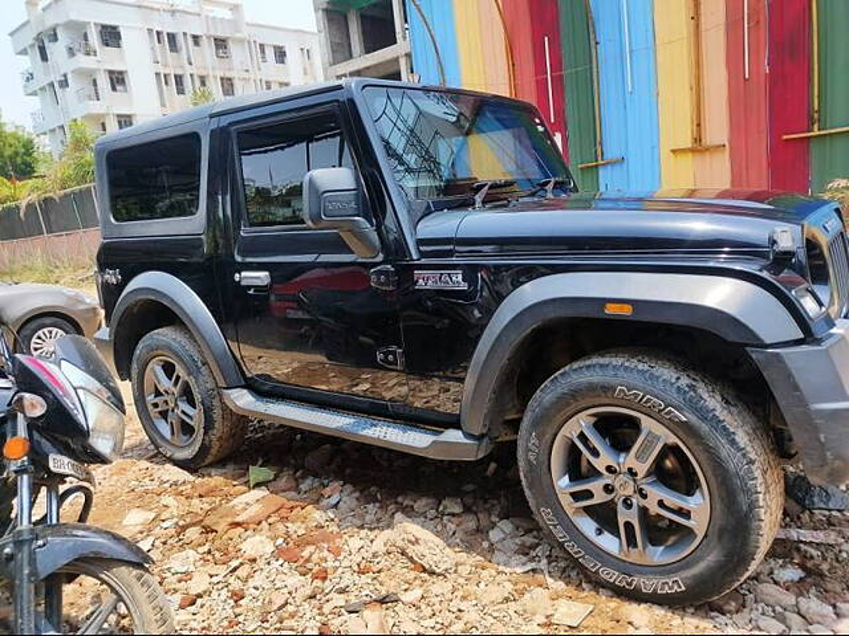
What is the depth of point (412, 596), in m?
2.56
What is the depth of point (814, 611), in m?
2.25
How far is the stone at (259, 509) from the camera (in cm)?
337.7
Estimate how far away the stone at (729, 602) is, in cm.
234.0
